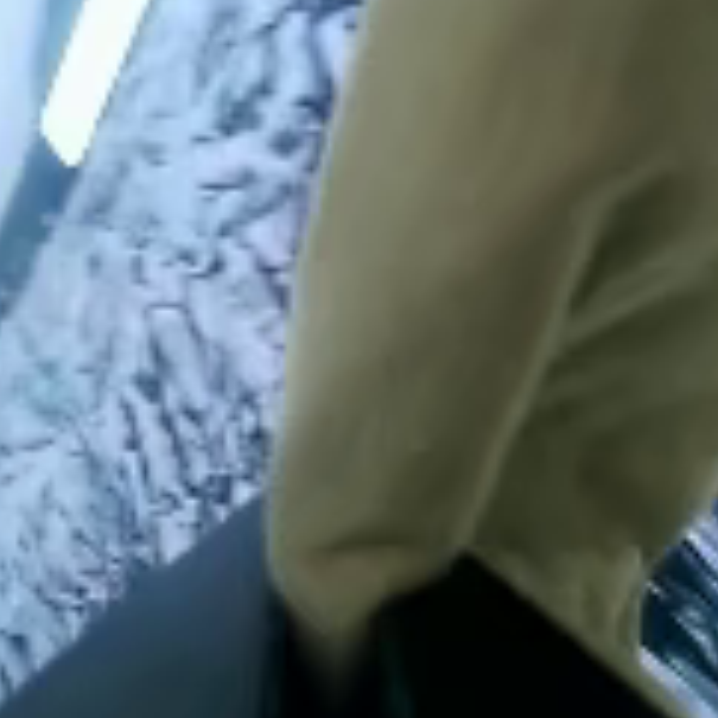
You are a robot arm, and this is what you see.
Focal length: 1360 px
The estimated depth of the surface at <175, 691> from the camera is 13.1 cm.
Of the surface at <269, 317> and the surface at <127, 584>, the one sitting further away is the surface at <127, 584>.
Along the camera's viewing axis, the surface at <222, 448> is 65.9 cm out.
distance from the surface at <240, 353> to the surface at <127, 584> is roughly 16.3 cm
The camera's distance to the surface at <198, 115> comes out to 65.0 cm.
